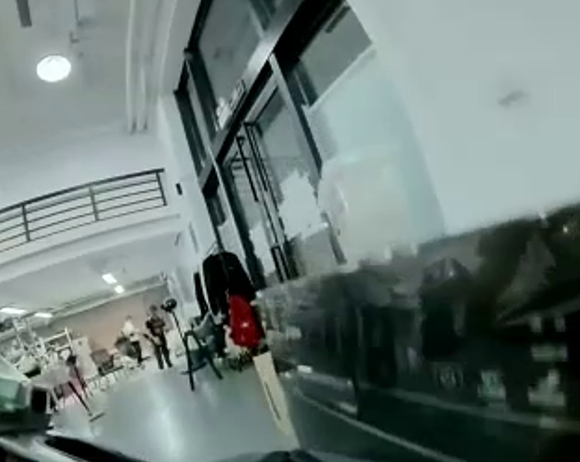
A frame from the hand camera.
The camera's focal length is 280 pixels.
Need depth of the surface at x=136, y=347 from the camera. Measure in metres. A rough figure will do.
4.5

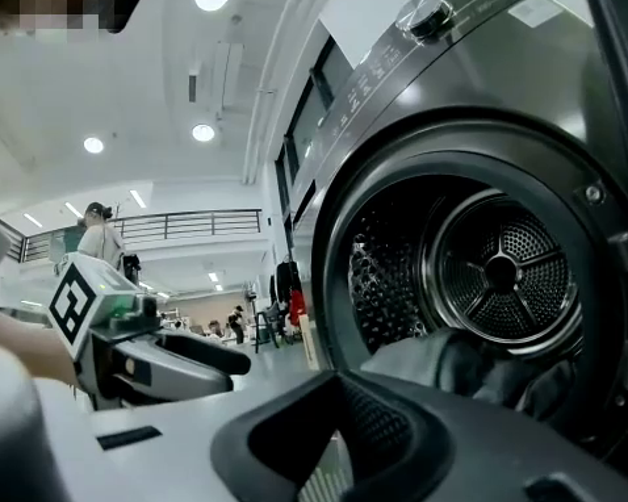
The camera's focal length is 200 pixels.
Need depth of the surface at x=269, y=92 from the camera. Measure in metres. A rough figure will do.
3.7

